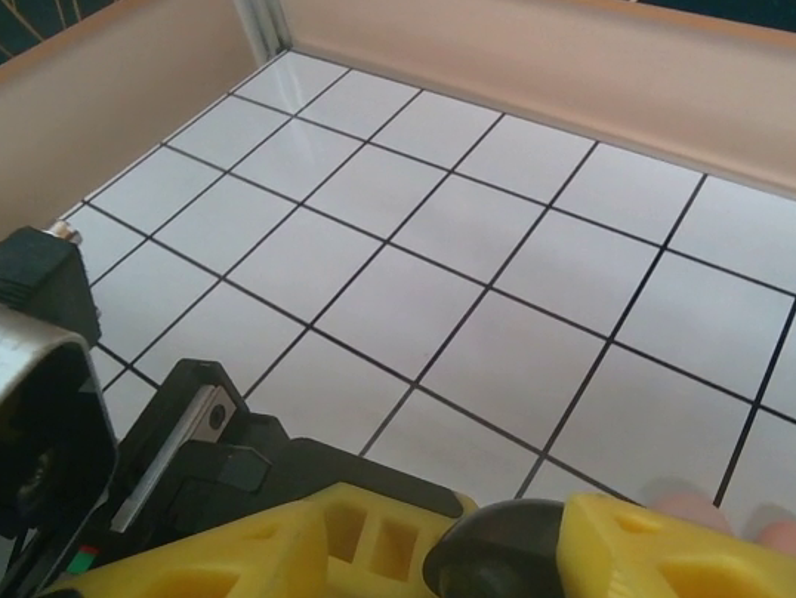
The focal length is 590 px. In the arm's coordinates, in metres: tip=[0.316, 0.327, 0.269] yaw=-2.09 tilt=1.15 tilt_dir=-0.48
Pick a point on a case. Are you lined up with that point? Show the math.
Case: at (493, 582)
Where the gripper would land if it went straight down: (450, 546)
Error right in the image ≈ 0.007 m
Error up in the image ≈ -0.006 m
Image right, in the arm's axes = (cos(yaw), sin(yaw)) = (cos(-2.09), sin(-2.09)) = (-0.496, -0.868)
Image up, in the arm's axes = (-sin(yaw), cos(yaw)) = (0.868, -0.496)
Move = error right × image right + error up × image up = 0.007 × (-0.496, -0.868) + (-0.006) × (0.868, -0.496) = (-0.009, -0.003) m
Goal = tip + move = (0.316, 0.327) + (-0.009, -0.003) = (0.307, 0.324) m
Length of the move = √((-0.009)² + (-0.003)²) = 0.009 m
Lined up (within 0.02 m)? 0.009 < 0.02, so yes
